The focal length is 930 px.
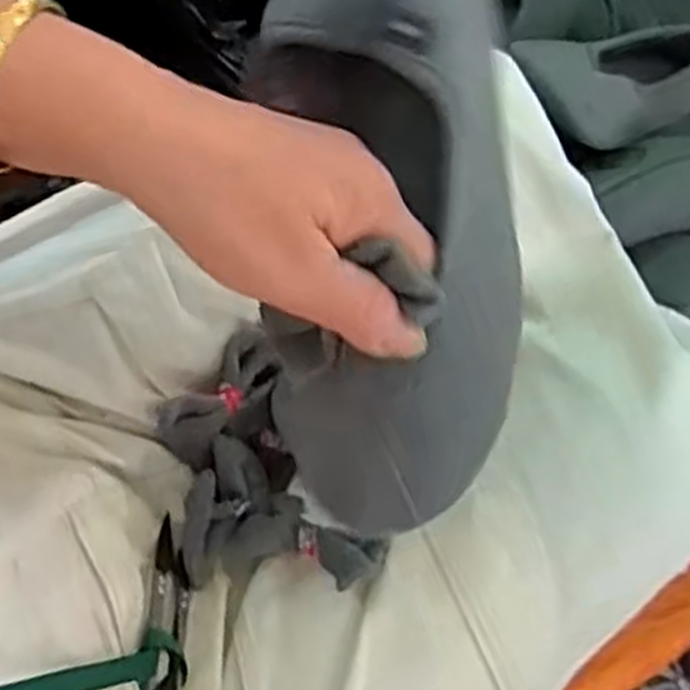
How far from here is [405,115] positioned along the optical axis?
1.233 feet

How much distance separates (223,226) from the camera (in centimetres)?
29.3

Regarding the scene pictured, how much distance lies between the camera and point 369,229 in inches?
12.07

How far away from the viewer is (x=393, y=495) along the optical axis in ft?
1.169

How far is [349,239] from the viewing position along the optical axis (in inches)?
11.99

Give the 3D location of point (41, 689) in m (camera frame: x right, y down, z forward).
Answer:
(-0.097, 0.108, 0.305)

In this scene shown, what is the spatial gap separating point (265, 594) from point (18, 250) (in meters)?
0.206

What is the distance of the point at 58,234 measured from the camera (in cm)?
45.9

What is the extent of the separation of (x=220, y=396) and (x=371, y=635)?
0.130 meters

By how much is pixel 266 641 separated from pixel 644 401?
0.698ft

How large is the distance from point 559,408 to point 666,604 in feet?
1.056

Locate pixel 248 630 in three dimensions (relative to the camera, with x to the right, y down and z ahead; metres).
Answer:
(-0.045, 0.128, 0.438)

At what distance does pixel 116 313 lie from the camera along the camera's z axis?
0.451 meters

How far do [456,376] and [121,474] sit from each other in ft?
0.604

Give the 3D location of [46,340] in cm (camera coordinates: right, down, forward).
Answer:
(-14.4, -0.3, 44.4)

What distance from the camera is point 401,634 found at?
429 millimetres

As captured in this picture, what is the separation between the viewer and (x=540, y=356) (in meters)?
0.473
